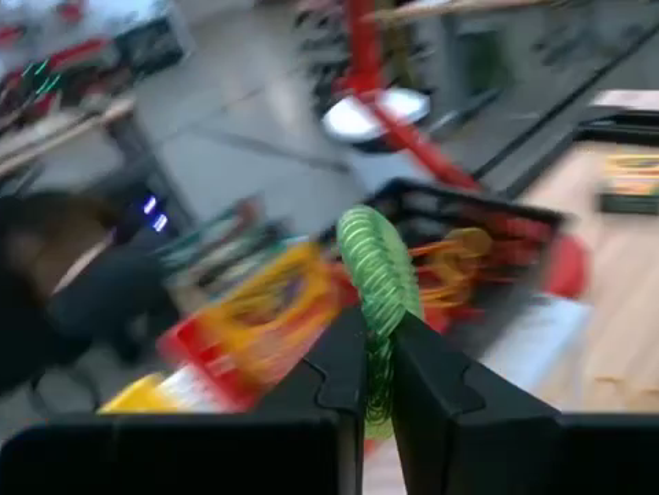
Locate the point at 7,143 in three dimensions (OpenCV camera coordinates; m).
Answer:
(-1.619, -0.521, 2.235)

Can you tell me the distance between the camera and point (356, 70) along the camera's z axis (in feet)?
1.547

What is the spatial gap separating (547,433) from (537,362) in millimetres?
253

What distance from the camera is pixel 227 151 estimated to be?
382.6cm

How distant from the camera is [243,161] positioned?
3.535 meters

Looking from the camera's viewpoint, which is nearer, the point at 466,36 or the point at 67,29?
the point at 466,36

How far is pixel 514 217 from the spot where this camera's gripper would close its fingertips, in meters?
0.227

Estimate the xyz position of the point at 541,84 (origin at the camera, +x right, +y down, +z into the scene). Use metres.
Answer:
(1.421, -1.089, 2.951)

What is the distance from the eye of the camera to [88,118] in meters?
2.215

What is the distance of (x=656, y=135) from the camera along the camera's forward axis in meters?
0.616

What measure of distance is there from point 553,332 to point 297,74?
5100mm

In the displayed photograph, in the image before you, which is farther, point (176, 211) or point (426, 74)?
point (426, 74)

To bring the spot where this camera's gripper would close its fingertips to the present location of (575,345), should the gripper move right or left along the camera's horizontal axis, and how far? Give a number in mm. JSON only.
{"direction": "right", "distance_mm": 152}

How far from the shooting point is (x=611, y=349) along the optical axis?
39.9 cm

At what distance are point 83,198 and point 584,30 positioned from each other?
3.420 meters

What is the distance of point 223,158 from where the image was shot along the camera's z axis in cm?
372.1

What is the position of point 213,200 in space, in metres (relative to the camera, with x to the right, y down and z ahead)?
(-0.812, -0.331, 3.127)

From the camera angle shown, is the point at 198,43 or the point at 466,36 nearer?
the point at 466,36

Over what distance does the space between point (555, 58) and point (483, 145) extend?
49.20 inches

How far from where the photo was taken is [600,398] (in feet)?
1.208

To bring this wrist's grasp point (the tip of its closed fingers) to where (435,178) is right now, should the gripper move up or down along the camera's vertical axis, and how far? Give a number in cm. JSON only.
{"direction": "up", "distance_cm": 9.4}

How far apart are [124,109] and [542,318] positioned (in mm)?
2446

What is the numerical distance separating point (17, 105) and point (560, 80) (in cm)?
334.8

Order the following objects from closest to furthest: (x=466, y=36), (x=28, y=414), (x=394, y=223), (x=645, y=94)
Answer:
(x=394, y=223) → (x=645, y=94) → (x=28, y=414) → (x=466, y=36)

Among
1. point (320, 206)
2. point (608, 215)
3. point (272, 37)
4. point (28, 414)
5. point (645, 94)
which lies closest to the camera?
point (608, 215)

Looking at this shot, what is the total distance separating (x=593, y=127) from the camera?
0.680m

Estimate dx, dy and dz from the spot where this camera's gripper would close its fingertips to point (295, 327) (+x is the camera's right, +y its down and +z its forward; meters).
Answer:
(-0.032, 0.030, 0.167)
